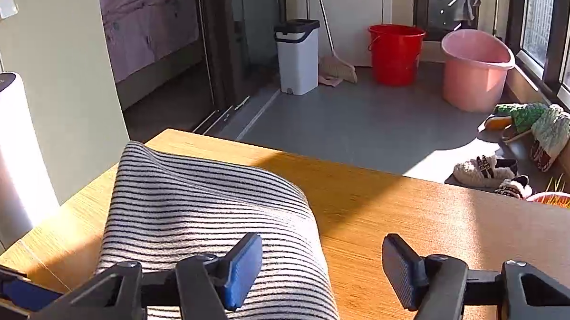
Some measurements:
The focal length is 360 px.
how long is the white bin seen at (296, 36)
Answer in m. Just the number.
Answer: 0.41
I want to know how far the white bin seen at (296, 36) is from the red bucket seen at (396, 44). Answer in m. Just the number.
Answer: 0.56
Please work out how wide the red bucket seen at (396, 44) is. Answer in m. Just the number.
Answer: 0.27
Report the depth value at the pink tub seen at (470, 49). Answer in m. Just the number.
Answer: 1.87
